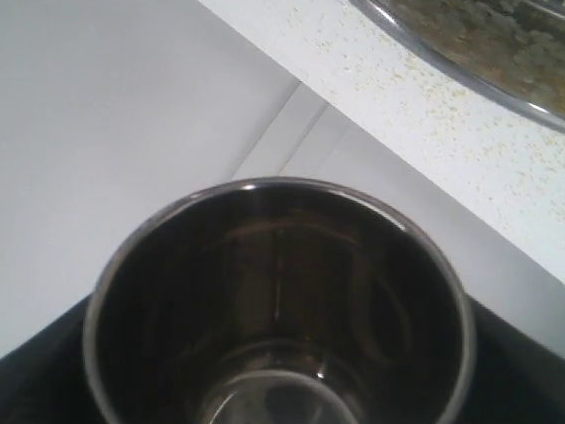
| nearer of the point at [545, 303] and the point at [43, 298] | the point at [43, 298] |
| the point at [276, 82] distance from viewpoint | 87.5 cm |
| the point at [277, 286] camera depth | 12.1 cm |
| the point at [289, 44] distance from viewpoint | 39.5 cm |
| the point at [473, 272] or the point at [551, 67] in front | the point at [551, 67] |
